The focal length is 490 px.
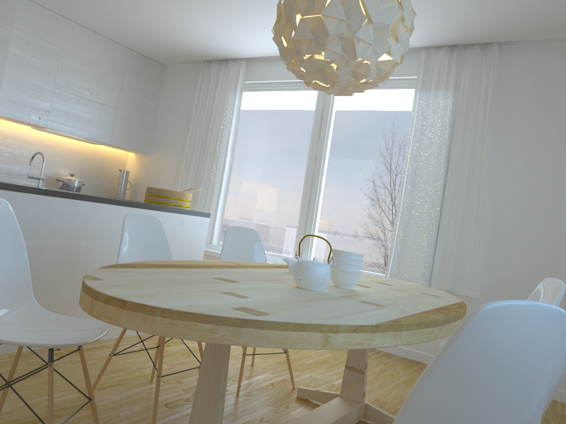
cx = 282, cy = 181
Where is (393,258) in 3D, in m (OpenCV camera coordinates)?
(0.95, 0.67, 4.21)

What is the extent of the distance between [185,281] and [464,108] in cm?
325

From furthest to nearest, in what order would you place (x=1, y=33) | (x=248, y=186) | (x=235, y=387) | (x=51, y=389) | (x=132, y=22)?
(x=248, y=186) → (x=132, y=22) → (x=1, y=33) → (x=235, y=387) → (x=51, y=389)

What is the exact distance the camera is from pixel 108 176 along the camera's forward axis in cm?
610

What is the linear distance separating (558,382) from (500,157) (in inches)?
108

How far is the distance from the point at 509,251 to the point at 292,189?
2142mm

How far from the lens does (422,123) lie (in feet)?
14.3

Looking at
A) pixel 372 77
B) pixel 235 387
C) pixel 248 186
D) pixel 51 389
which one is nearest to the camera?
pixel 51 389

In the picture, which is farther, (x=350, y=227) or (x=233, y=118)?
(x=233, y=118)

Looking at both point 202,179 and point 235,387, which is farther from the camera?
point 202,179

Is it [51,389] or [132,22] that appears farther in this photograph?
[132,22]

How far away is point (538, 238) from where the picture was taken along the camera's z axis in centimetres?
375

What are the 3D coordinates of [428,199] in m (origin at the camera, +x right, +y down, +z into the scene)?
(1.23, 0.16, 4.13)

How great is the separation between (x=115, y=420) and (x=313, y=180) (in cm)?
319

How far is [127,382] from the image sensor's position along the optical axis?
2606 millimetres

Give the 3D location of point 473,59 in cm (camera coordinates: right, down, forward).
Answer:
(162, -103, 414)

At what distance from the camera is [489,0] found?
340 cm

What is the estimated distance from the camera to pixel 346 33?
6.50ft

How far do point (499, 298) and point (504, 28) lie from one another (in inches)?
82.5

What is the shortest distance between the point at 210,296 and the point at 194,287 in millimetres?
122

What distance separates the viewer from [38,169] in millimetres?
5323

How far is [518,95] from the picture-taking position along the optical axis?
3.98 metres

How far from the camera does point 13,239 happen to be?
189 cm
